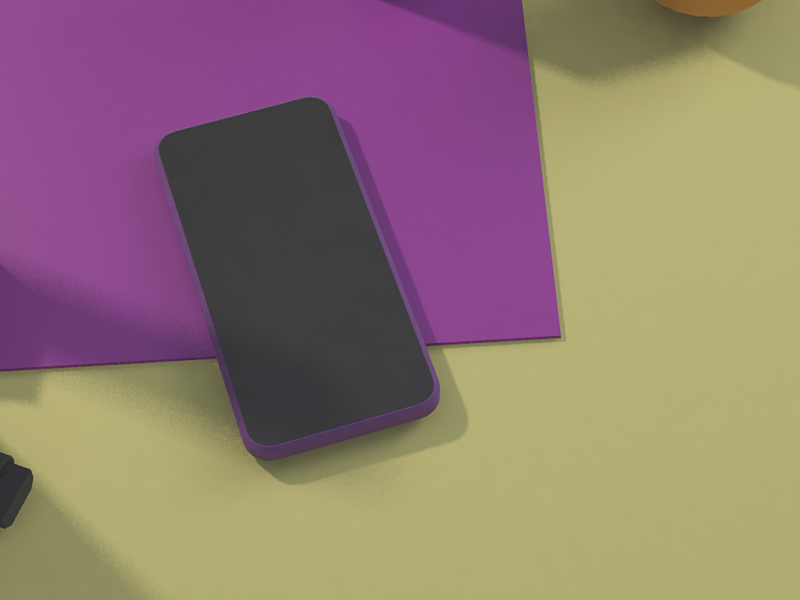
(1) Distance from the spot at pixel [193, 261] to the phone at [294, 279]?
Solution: Straight line: 1.4 inches.
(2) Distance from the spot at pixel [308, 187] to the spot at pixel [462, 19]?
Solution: Straight line: 4.0 inches.
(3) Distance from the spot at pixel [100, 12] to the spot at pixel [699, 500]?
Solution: Straight line: 11.9 inches.
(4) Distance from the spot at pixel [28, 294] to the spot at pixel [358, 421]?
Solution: Straight line: 5.1 inches.
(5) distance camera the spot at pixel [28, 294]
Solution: I'd estimate 28.0 inches.
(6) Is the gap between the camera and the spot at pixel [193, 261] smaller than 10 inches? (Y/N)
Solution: N
